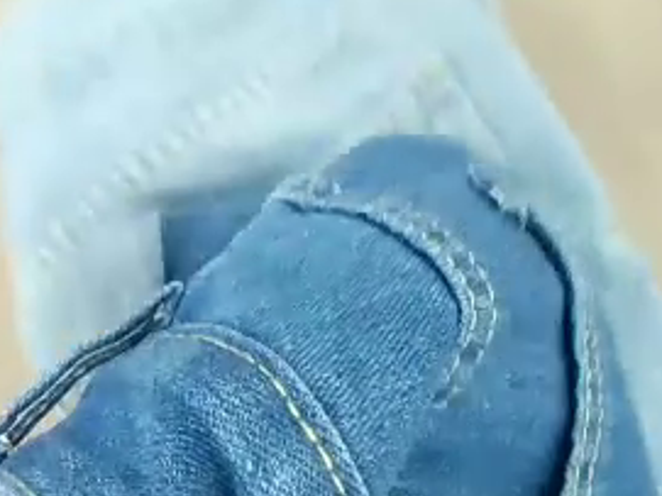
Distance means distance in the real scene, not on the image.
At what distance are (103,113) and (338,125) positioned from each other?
7.2cm

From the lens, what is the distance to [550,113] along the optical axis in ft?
0.933

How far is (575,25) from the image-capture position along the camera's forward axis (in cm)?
32.5

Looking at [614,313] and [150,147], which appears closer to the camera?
[150,147]

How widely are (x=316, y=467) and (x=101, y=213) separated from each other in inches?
6.48

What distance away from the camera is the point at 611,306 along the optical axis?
0.296 meters

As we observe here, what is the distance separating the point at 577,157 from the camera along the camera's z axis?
0.289 metres

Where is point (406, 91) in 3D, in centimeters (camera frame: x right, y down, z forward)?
(2.4, -4.8, 27.3)

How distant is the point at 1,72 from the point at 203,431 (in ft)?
0.659

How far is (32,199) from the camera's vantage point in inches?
10.65

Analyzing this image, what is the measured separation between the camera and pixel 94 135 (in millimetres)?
266

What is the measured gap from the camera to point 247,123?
267mm

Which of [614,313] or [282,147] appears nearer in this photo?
[282,147]

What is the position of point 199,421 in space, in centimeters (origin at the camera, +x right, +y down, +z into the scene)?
(-1.8, 2.4, 11.9)

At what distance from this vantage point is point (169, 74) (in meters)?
0.267

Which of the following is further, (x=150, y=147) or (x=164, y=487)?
(x=150, y=147)

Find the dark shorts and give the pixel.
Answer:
[365,362]

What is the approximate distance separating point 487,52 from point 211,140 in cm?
9.2
